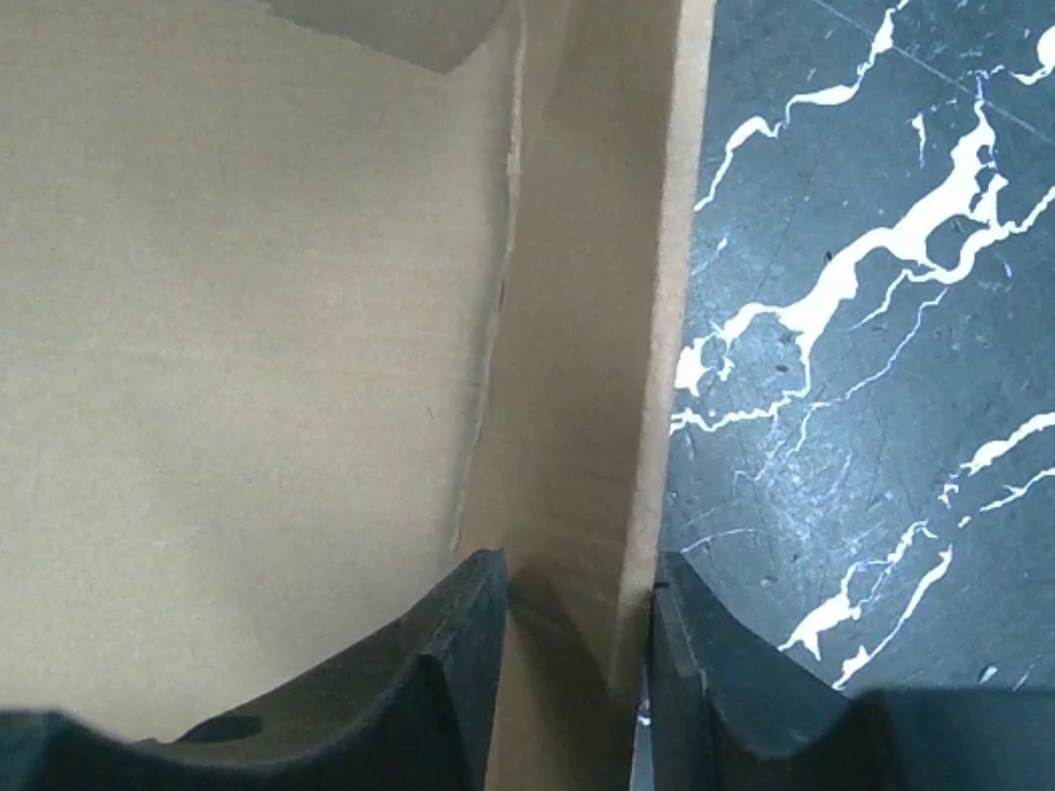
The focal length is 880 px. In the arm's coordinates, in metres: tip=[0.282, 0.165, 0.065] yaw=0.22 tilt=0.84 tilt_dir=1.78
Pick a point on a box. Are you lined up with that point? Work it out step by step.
Box: at (226, 280)
Spot straight below the gripper: (569, 569)
Gap right in the picture ≈ -0.073 m
Gap up in the picture ≈ 0.056 m
Picture right, in the arm's axes = (cos(yaw), sin(yaw)) = (cos(0.22), sin(0.22)) = (0.976, 0.218)
Picture up, in the arm's axes = (-sin(yaw), cos(yaw)) = (-0.218, 0.976)
Move = gap right × picture right + gap up × picture up = -0.073 × (0.976, 0.218) + 0.056 × (-0.218, 0.976) = (-0.083, 0.039) m
Target = tip + move = (0.282, 0.165) + (-0.083, 0.039) = (0.199, 0.204) m
Distance to move = √((-0.083)² + 0.039²) = 0.092 m
Lined up (within 0.02 m)? 0.092 ≥ 0.02, so no
